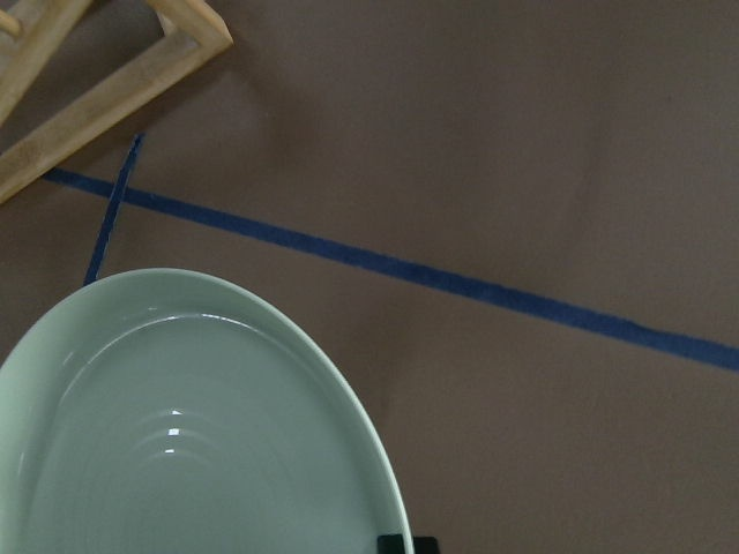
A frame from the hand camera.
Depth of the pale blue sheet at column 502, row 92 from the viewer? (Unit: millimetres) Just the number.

Can't see any pale blue sheet

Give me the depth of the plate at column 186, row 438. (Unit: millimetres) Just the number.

195

